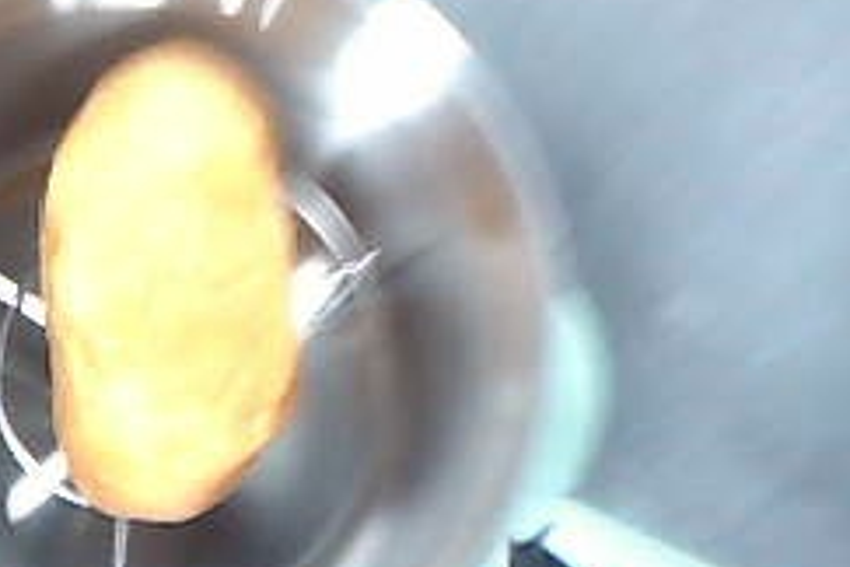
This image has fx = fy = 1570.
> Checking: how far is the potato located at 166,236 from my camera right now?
293 millimeters
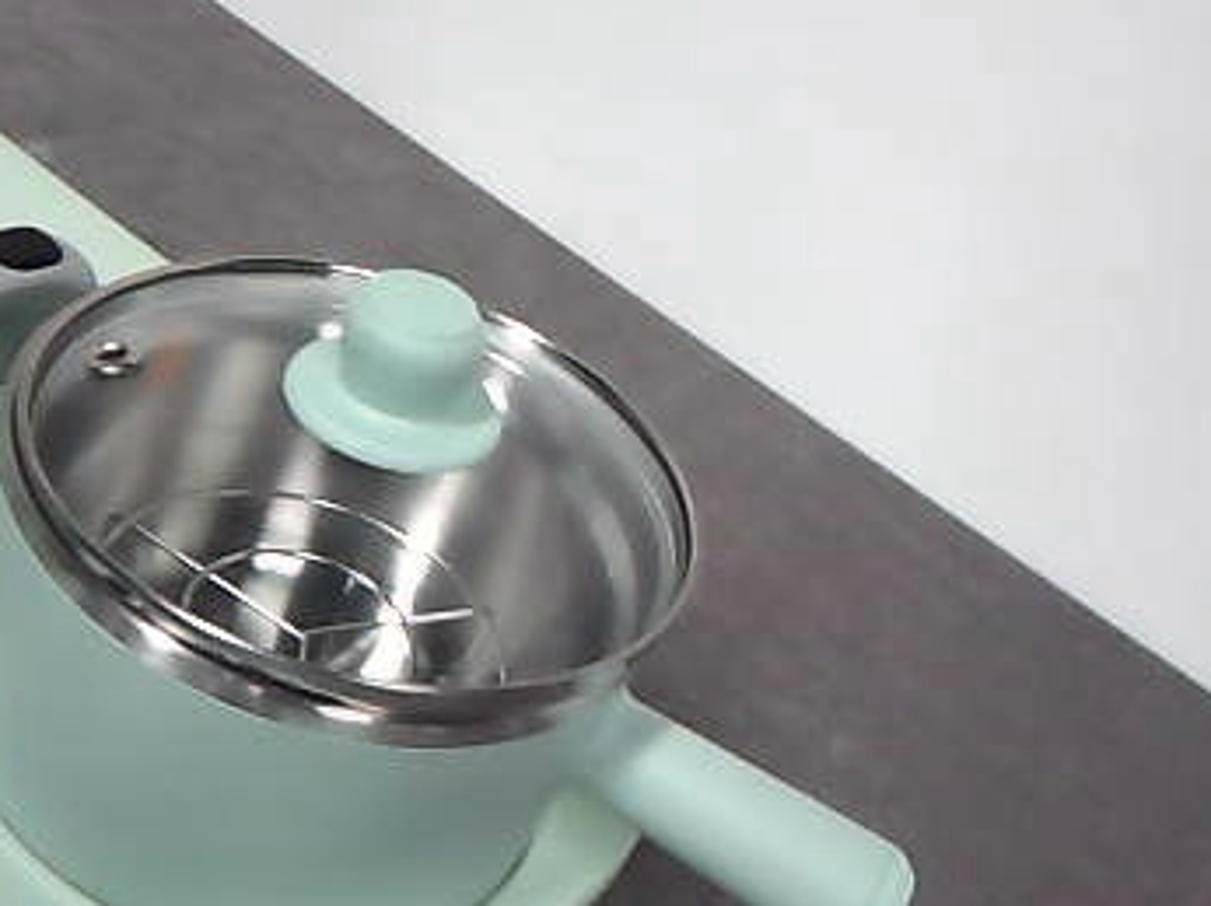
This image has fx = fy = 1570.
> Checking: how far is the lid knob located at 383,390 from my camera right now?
339 millimeters
